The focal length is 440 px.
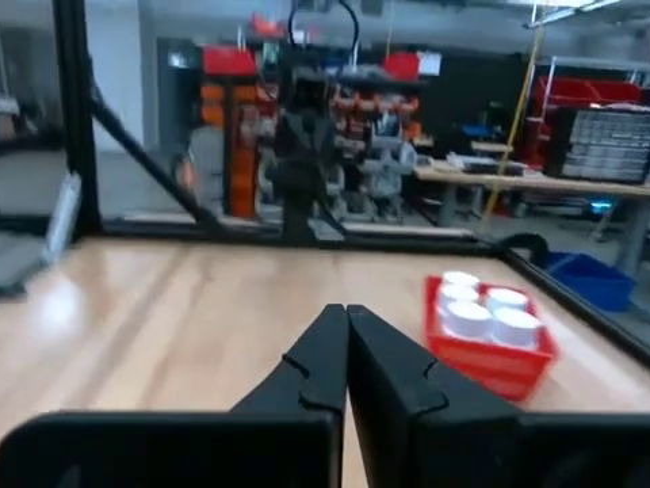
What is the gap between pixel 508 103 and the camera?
4.57 m

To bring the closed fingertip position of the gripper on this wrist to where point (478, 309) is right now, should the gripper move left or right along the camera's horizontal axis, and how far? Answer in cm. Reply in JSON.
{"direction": "right", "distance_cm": 14.0}

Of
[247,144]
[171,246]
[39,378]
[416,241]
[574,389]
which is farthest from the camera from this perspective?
[247,144]

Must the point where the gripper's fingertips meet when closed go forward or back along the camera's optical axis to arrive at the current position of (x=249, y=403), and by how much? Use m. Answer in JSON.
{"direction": "back", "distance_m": 0.050}

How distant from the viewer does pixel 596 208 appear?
15.004 feet

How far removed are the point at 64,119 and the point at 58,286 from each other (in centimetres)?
29.0

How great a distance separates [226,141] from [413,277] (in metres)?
2.25

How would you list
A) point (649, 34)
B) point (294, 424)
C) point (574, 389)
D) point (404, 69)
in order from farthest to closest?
point (649, 34) → point (404, 69) → point (574, 389) → point (294, 424)

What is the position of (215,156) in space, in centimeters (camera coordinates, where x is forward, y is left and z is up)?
(275.1, 69.9, 55.7)

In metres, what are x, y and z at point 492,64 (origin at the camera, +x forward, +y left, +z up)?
(4.489, -1.678, 1.809)

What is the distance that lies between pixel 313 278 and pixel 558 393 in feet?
1.11

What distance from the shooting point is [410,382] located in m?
0.07

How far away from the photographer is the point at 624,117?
243.0 centimetres

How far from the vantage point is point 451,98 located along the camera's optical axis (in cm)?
447.7

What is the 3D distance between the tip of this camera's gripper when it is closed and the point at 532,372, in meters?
0.34

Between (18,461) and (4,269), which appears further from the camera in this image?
(4,269)

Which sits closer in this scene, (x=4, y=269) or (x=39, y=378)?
(x=39, y=378)

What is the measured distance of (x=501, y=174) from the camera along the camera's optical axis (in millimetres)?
2415

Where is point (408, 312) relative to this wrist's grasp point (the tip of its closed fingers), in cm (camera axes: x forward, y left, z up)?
(44.9, -10.0, -6.7)

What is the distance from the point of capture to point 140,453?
0.03 m

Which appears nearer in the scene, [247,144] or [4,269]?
[4,269]

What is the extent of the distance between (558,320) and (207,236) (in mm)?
544

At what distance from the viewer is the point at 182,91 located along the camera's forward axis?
4795 millimetres

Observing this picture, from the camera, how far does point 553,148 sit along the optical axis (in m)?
2.56

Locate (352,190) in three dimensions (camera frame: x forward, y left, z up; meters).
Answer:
(2.427, -0.149, 0.295)

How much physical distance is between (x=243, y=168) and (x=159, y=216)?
76.47 inches

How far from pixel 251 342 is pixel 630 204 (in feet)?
10.52
